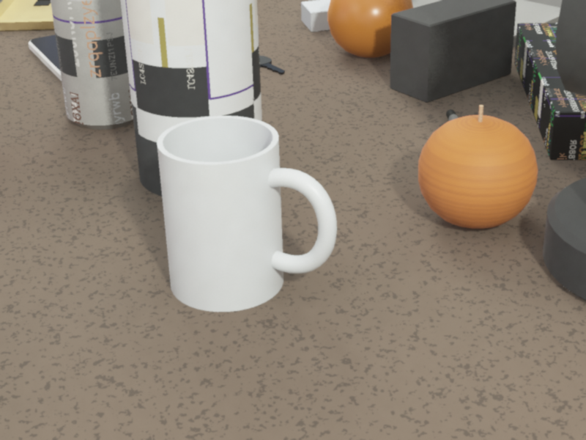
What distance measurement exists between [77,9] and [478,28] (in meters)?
0.321

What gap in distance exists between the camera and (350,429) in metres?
0.473

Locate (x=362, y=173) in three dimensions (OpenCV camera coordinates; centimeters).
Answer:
(4.8, -3.3, 71.5)

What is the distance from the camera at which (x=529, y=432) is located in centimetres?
46.8

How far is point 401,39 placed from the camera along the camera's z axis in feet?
2.715

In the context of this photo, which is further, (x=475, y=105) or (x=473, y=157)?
(x=475, y=105)

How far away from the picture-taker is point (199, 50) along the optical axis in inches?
25.05

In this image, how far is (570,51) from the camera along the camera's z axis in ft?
1.723

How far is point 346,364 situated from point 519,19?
0.596m

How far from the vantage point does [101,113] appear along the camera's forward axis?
30.87 inches

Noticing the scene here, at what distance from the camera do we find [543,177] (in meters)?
0.701

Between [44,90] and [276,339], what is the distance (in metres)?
0.432

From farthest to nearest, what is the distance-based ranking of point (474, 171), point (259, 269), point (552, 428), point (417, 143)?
point (417, 143), point (474, 171), point (259, 269), point (552, 428)

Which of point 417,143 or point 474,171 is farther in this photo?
point 417,143

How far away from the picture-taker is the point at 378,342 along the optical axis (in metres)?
0.534

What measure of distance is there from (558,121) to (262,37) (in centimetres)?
36.9

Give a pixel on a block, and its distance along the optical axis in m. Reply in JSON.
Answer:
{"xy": [450, 46], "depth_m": 0.820}

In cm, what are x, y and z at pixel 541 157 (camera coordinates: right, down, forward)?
(17.8, -4.5, 73.1)
